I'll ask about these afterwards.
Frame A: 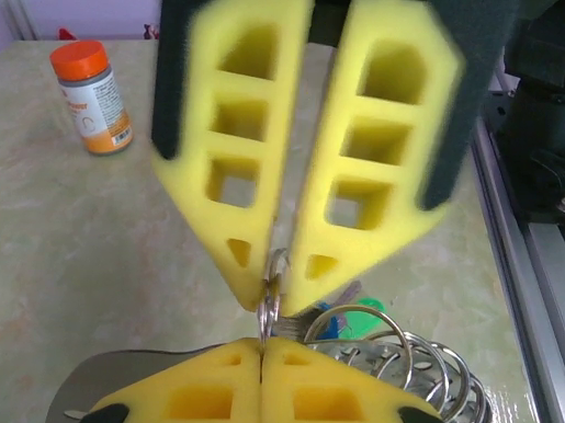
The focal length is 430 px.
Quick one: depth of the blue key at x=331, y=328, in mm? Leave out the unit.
282
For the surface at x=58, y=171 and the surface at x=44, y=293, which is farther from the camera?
surface at x=58, y=171
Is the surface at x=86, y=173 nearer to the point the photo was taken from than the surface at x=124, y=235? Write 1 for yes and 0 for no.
0
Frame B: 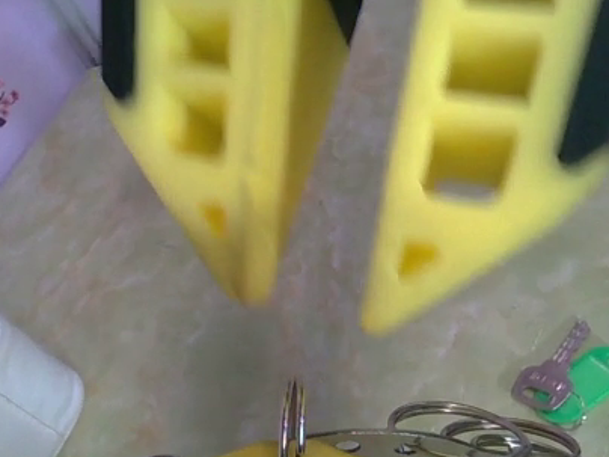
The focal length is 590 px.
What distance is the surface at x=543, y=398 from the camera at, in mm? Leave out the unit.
279
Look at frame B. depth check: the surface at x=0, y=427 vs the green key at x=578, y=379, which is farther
surface at x=0, y=427
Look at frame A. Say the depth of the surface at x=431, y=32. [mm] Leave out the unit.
71
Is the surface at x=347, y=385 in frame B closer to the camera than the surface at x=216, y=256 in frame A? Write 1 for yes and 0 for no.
0
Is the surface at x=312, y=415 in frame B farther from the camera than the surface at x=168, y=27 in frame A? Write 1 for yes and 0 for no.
1
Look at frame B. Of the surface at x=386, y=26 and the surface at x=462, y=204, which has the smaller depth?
surface at x=462, y=204
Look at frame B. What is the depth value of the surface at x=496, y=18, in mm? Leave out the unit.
72
